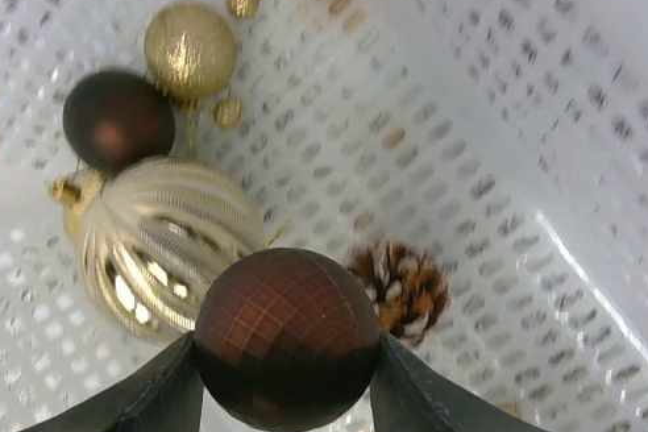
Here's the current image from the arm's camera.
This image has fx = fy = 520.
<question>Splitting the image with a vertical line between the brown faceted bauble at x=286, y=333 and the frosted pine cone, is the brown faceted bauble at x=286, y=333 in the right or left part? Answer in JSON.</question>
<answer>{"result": "left"}</answer>
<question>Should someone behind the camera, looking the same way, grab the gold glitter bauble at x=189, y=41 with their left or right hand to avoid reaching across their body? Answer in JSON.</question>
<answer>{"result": "left"}</answer>
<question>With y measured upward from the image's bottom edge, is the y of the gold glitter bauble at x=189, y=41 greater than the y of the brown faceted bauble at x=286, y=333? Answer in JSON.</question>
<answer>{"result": "yes"}</answer>
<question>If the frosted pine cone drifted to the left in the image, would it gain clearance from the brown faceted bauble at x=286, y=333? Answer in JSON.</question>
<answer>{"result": "no"}</answer>
